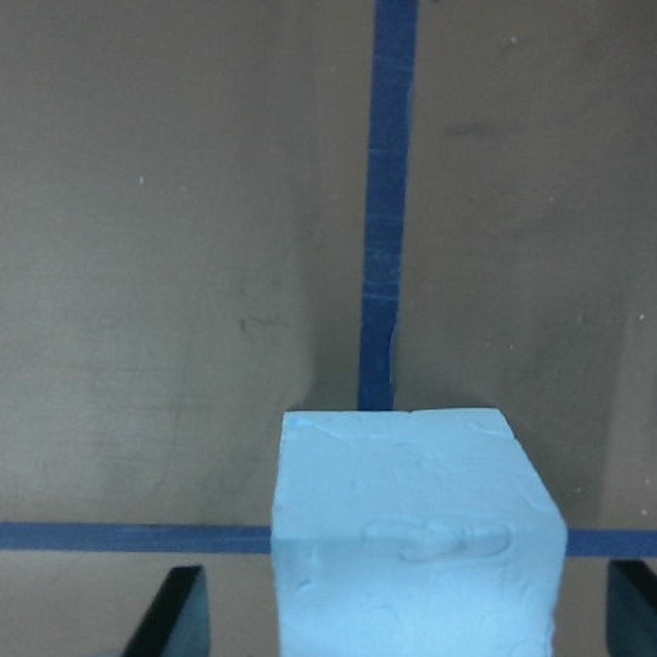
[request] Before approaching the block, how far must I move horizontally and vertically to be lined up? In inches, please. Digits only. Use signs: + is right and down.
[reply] +0.1, -0.9
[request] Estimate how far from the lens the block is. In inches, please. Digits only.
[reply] 5.2
